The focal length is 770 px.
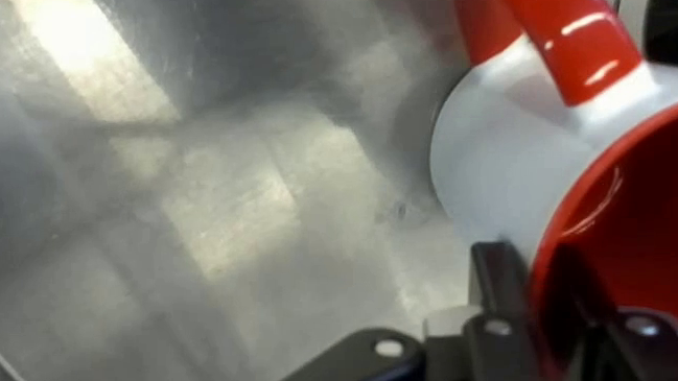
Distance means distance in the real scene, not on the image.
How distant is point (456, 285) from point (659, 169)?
0.288ft

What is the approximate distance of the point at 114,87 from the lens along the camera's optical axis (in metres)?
0.240

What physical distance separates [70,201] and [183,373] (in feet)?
0.244

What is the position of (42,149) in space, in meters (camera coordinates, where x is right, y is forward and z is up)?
(-0.091, 0.243, 0.012)

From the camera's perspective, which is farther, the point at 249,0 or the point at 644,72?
the point at 249,0

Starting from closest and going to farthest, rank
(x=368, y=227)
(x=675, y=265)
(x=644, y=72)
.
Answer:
(x=644, y=72) → (x=675, y=265) → (x=368, y=227)

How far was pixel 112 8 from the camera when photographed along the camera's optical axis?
0.232m

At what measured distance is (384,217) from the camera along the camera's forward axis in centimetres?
27.2

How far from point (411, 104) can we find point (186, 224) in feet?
0.281

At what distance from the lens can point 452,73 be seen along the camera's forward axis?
0.257 meters

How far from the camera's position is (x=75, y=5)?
0.230 m

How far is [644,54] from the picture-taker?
0.271 meters

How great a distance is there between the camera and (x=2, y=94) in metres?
0.235

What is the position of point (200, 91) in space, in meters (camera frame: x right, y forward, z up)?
(-0.043, 0.245, 0.031)

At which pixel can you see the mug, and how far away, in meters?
(512,151), 0.178 meters

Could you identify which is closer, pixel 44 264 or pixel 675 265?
pixel 675 265

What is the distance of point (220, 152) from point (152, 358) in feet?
0.261

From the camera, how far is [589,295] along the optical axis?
5.44 inches
